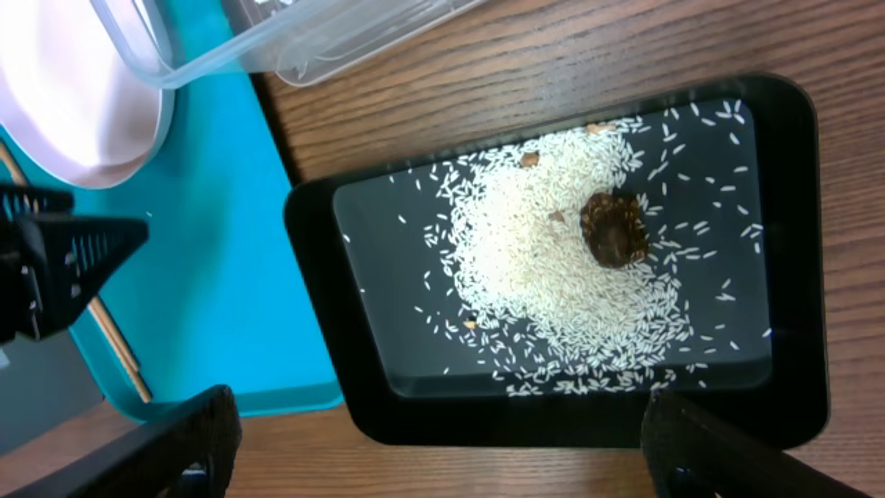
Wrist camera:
### What's the sideways correction so the jaws line up with the black tray at [766, 393]? Roughly is fine. Reply in plain English.
The lateral move that lines the hand up with the black tray at [766, 393] is 0.18 m to the right.

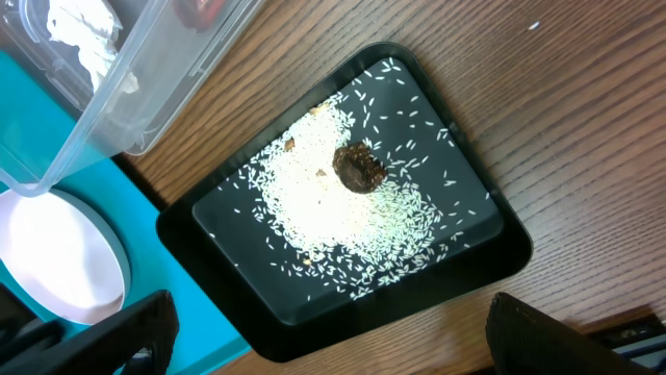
### What's the sideways correction so the jaws line up with the black tray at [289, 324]? Roughly is fine. Reply in plain English.
The lateral move that lines the hand up with the black tray is 0.04 m to the left.

